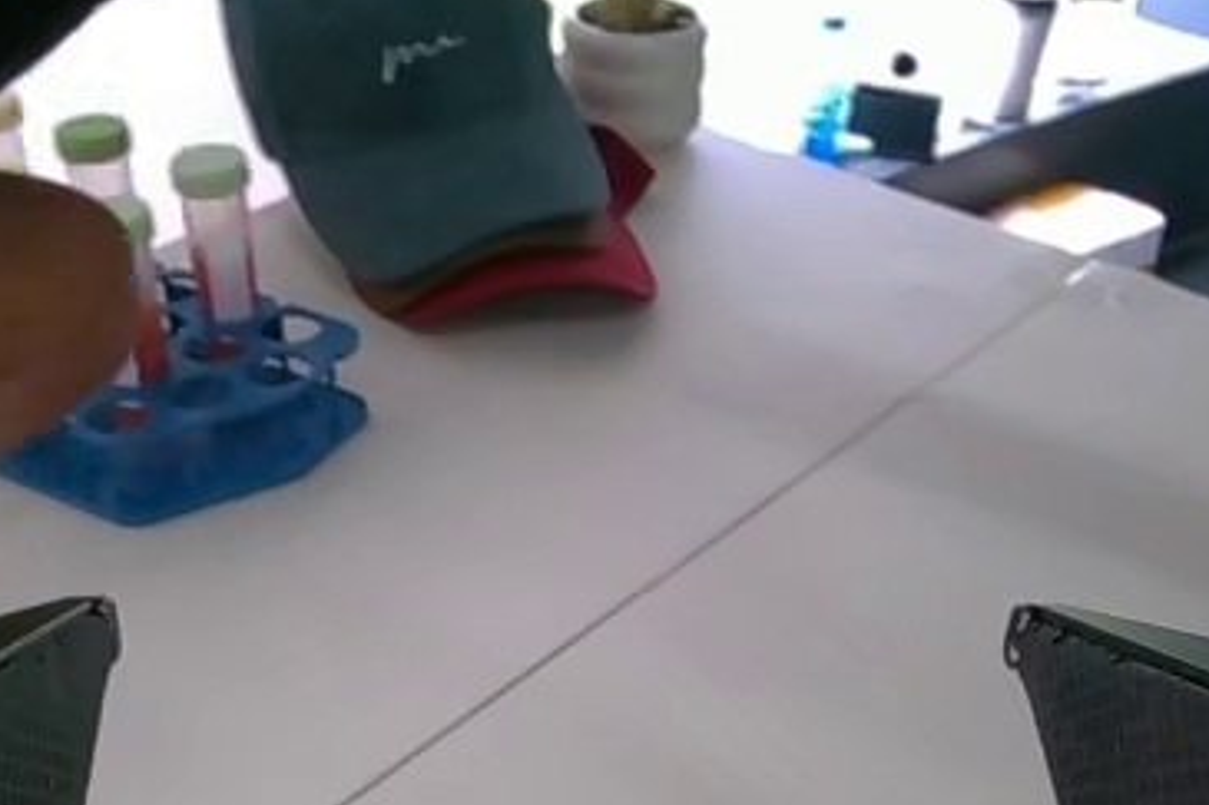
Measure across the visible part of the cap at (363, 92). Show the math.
Real size ~ 17.2 cm
Opposite edges: (257, 129), (549, 30)
Size in pixels = sqrt((549 - 257)**2 + (129 - 30)**2) = 308 px
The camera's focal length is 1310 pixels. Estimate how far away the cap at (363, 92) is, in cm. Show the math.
Depth = focal length * real size / size in pixels = 1310 * 17.2 / 308 = 73.2 cm
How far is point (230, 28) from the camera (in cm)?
72.4
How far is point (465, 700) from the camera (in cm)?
47.5
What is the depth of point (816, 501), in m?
0.564
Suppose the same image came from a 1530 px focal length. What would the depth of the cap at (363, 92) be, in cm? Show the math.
Depth = focal length * real size / size in pixels = 1530 * 17.2 / 308 = 85.4 cm
